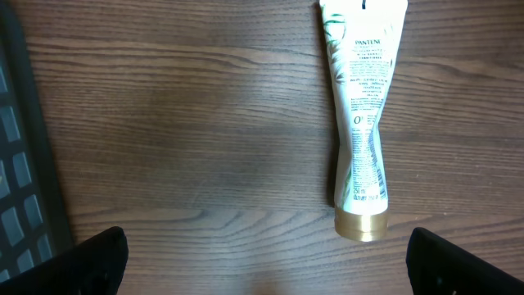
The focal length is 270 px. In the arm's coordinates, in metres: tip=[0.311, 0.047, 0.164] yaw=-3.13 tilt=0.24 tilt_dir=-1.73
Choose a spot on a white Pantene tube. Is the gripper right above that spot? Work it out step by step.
White Pantene tube: pixel (363, 24)
Spot straight below the gripper: (254, 144)
Offset right in the picture ≈ 0.089 m
Offset up in the picture ≈ 0.107 m
Picture right, in the arm's axes = (cos(yaw), sin(yaw)) = (cos(-3.13), sin(-3.13)) = (-1.000, -0.012)
Picture up, in the arm's axes = (-sin(yaw), cos(yaw)) = (0.012, -1.000)
Move = offset right × picture right + offset up × picture up = 0.089 × (-1.000, -0.012) + 0.107 × (0.012, -1.000) = (-0.088, -0.108) m
Goal = tip + move = (0.311, 0.047) + (-0.088, -0.108) = (0.223, -0.061) m
Distance to move = √((-0.088)² + (-0.108)²) = 0.139 m
Lined up (within 0.02 m)? 0.139 ≥ 0.02, so no
